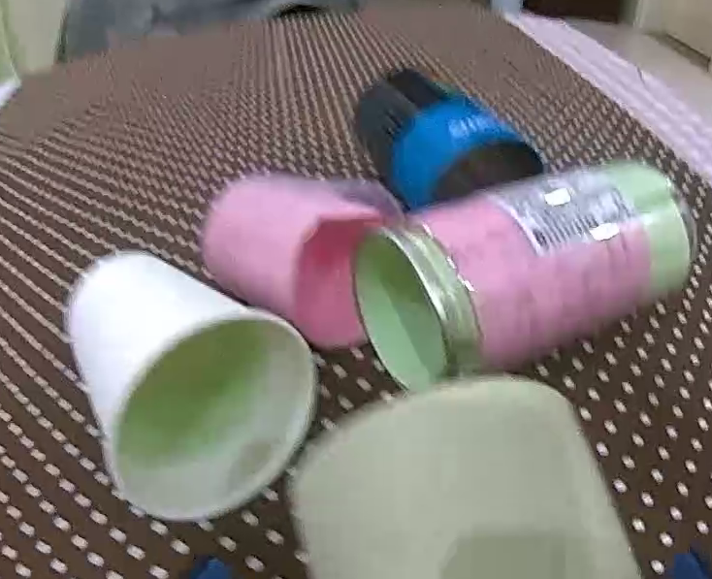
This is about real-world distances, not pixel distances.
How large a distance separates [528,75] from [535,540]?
48.2cm

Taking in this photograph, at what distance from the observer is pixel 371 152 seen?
0.317 metres

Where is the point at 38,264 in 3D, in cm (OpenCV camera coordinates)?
(-17.8, -2.1, 30.2)

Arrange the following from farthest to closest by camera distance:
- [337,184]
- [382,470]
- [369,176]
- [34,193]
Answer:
[34,193], [369,176], [337,184], [382,470]

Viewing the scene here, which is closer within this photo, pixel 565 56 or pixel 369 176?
pixel 369 176

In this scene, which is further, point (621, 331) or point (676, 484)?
point (621, 331)

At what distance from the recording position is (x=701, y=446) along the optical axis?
187mm

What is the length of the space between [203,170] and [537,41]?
407mm

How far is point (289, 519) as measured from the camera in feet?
0.589

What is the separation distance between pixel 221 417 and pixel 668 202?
0.184 meters

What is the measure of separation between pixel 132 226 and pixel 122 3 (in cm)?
69.9

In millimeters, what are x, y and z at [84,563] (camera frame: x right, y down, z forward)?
(-93, 84, 167)

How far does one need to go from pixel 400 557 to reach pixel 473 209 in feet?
0.444

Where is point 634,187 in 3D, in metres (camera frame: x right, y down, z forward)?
(0.104, -0.042, 0.208)

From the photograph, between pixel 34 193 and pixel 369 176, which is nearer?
pixel 369 176

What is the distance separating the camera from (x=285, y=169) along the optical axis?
1.167ft

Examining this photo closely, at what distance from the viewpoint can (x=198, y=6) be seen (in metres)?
0.843

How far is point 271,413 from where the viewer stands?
0.191 meters

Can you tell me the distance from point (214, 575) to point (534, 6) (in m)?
4.173

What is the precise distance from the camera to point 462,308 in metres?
0.172

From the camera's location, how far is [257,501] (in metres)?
0.185

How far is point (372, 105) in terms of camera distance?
0.312m

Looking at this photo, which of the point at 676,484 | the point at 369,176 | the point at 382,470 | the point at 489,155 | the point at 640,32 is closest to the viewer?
the point at 382,470
